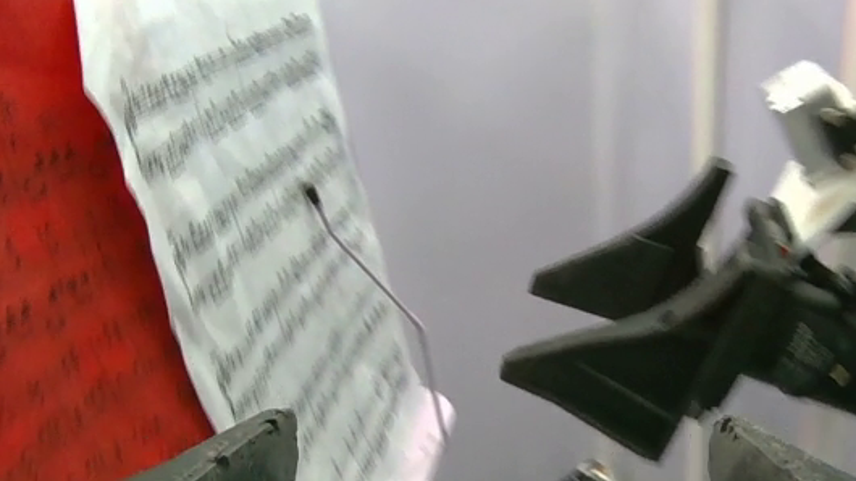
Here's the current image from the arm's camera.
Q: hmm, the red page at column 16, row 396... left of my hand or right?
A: From the hand's current position, the red page at column 16, row 396 is to the left.
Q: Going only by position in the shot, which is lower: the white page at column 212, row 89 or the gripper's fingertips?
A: The gripper's fingertips are lower in the shot.
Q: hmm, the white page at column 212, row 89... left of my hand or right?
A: From the hand's current position, the white page at column 212, row 89 is to the left.
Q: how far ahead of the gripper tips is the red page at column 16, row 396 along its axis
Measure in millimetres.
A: The red page at column 16, row 396 lies ahead of the gripper tips, along the gripper axis, by 32 mm.
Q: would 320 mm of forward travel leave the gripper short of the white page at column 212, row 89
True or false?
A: false
